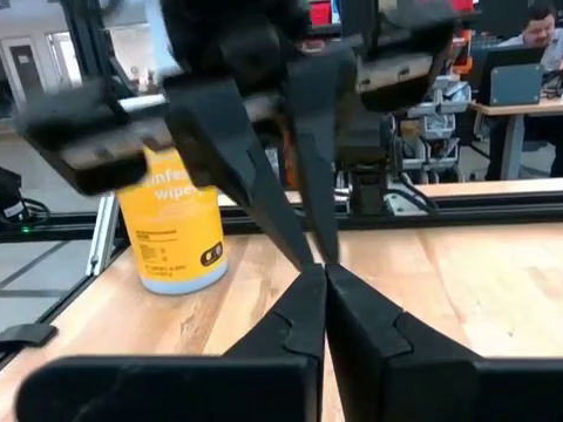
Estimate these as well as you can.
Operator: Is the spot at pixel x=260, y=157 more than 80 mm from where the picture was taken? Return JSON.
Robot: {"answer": true}
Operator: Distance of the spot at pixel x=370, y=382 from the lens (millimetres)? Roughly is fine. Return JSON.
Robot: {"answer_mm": 66}
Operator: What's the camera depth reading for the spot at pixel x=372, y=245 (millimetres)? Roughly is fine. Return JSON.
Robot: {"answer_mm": 503}
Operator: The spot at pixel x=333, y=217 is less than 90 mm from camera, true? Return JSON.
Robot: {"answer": false}
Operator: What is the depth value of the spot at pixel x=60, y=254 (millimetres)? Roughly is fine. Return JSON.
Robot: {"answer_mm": 2627}
